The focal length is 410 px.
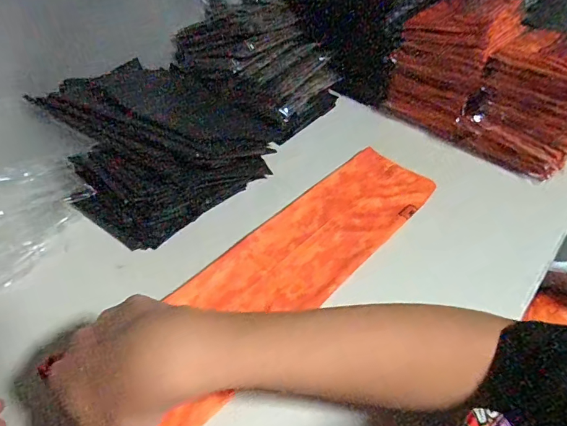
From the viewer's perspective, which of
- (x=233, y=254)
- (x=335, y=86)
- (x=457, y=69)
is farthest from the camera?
(x=335, y=86)

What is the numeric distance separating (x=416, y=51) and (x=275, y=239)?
35.9 centimetres

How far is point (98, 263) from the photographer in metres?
0.489

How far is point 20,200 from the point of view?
1.439 feet

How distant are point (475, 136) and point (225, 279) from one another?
16.23 inches

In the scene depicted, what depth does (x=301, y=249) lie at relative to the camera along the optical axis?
0.475 m

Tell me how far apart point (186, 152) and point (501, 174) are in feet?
1.456

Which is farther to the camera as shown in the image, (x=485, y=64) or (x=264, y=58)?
(x=264, y=58)

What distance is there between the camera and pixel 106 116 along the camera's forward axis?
51.4 centimetres

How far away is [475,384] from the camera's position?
0.937ft

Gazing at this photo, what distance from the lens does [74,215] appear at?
47.5cm

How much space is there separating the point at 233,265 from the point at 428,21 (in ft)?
1.445

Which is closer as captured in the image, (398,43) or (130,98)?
(130,98)

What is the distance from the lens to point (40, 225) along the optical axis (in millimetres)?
452

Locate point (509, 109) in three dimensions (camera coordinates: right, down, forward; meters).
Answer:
(0.299, -0.137, 0.546)

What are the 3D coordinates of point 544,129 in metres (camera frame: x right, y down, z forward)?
(0.337, -0.108, 0.533)

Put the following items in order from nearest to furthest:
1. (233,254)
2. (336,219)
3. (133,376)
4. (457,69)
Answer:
(133,376)
(233,254)
(336,219)
(457,69)

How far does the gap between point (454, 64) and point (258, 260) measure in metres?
0.390

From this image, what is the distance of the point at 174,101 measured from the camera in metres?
0.569

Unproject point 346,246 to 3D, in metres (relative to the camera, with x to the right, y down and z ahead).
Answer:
(0.074, 0.039, 0.480)

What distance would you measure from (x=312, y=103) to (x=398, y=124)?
0.143m

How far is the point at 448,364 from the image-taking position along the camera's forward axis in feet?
0.952

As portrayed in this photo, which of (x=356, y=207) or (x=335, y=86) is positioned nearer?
(x=356, y=207)
